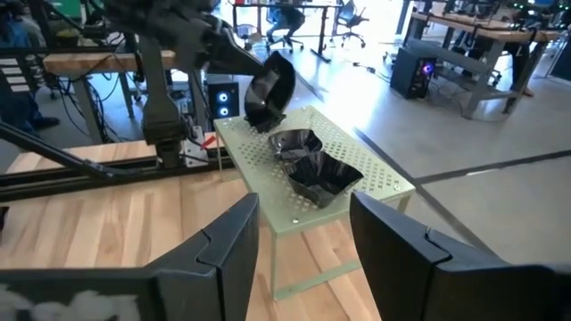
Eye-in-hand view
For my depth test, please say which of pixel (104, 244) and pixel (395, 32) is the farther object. Pixel (395, 32).
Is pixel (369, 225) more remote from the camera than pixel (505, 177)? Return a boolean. False
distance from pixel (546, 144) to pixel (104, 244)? 355.1cm.
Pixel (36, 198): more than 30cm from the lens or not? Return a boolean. True
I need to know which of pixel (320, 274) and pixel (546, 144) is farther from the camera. Pixel (546, 144).
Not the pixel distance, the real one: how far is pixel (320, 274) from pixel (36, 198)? 59.0cm.
